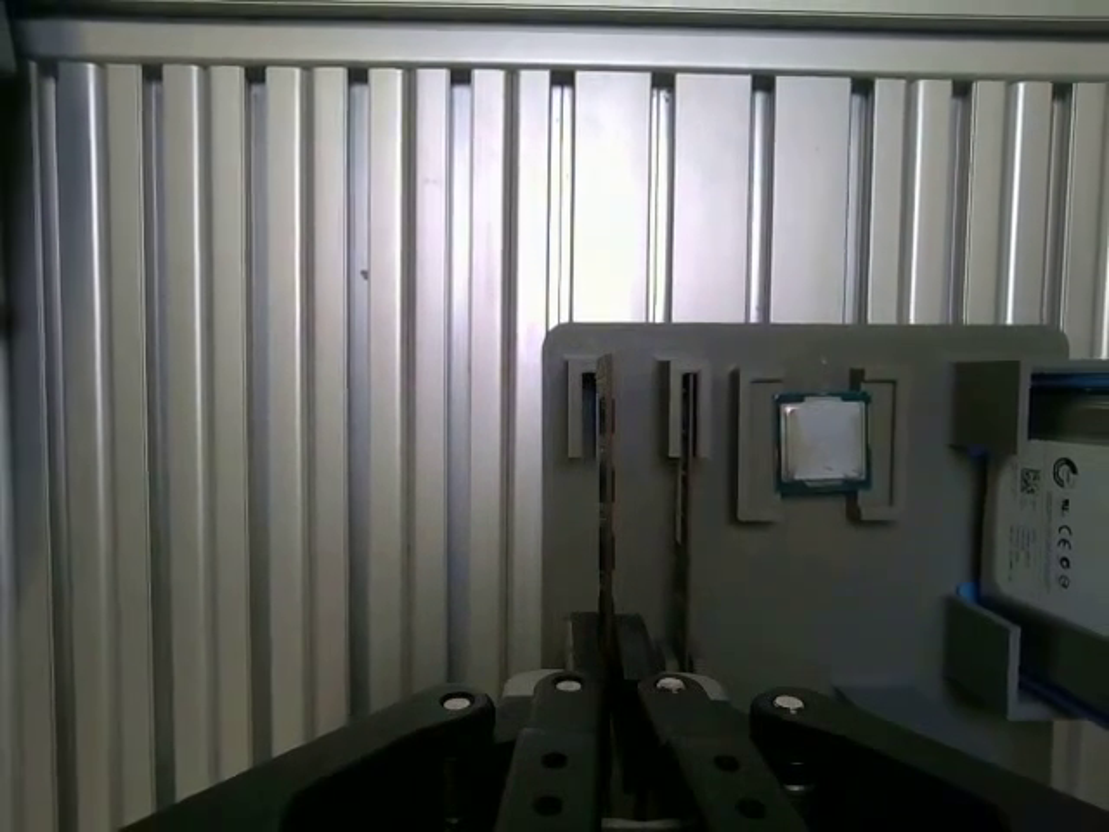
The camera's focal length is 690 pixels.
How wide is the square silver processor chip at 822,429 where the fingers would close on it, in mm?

32

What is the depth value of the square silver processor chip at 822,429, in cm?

25.4

